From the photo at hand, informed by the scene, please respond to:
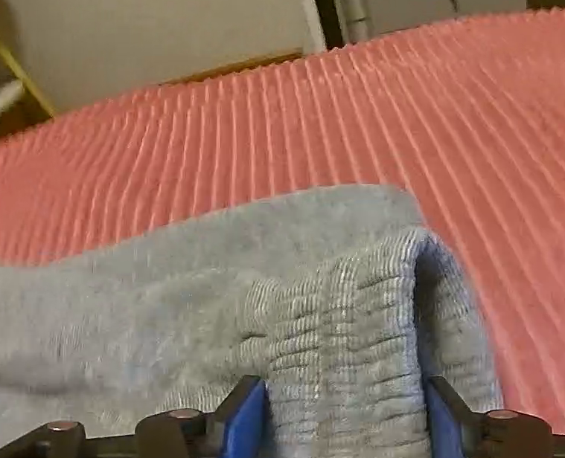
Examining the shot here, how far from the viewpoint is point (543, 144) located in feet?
0.996

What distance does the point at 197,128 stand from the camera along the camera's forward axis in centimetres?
44.4

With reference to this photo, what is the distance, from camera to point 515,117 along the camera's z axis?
13.10 inches

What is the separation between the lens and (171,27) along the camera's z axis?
175.4 cm

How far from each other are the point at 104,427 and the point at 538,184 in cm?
23.9

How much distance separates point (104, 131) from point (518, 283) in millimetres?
404

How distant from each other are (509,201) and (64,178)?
0.348m

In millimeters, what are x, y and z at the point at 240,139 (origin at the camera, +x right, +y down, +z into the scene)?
(-31, -65, 403)

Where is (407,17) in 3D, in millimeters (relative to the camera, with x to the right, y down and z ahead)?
(289, -513, 1253)

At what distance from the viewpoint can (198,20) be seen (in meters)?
1.744

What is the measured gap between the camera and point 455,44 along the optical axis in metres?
0.454

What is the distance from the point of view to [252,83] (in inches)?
19.17

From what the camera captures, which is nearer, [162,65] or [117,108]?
[117,108]

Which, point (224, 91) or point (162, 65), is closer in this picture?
point (224, 91)

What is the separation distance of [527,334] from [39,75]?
2.011 metres

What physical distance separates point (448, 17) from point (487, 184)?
1.112 meters

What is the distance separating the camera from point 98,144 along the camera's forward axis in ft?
1.572

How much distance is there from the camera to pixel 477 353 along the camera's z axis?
13.9cm

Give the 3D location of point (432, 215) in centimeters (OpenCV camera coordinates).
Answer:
(7.5, -0.7, 27.6)

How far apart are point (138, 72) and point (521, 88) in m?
1.686
